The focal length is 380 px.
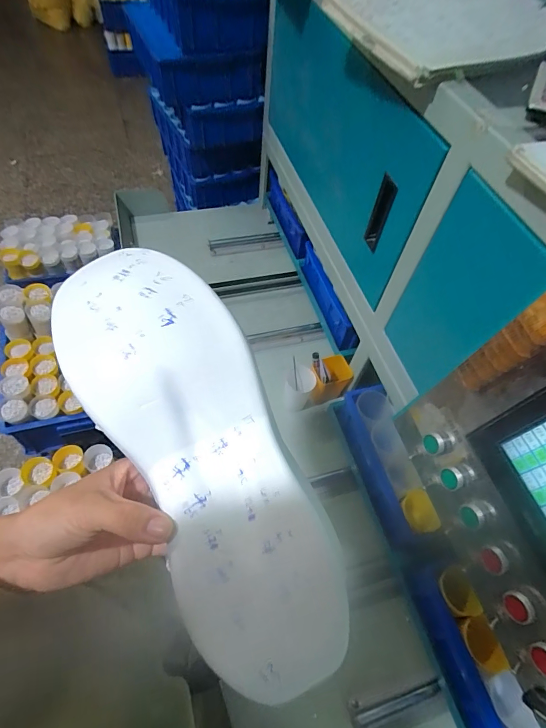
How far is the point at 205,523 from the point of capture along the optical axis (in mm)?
230

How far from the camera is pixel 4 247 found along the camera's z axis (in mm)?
1267

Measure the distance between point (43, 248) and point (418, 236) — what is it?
1240 millimetres

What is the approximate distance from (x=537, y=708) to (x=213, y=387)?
16.95 inches

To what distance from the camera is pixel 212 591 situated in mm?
216

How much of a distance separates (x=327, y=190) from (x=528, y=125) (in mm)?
477

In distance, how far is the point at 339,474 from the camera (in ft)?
2.500

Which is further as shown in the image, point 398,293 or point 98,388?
point 398,293

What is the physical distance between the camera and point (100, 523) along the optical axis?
22.6 centimetres

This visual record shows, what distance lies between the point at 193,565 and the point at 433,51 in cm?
55.6

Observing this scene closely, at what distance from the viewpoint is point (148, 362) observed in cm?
25.0

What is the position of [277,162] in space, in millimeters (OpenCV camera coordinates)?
(11, -525, 999)

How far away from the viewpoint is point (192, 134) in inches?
38.28

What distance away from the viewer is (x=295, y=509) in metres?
0.232

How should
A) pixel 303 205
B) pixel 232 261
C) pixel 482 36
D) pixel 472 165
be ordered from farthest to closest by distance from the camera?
pixel 232 261
pixel 303 205
pixel 482 36
pixel 472 165

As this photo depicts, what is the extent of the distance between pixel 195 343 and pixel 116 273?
7.9 centimetres

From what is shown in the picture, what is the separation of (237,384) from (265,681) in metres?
0.175

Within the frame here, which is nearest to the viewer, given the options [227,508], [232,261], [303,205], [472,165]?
[227,508]

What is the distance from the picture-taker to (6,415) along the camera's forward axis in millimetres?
876

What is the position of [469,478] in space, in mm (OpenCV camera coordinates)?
(227, 133, 439)

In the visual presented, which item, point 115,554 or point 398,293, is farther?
point 398,293

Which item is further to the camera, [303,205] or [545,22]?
[303,205]

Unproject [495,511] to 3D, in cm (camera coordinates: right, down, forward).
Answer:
(24.3, 16.3, 41.3)
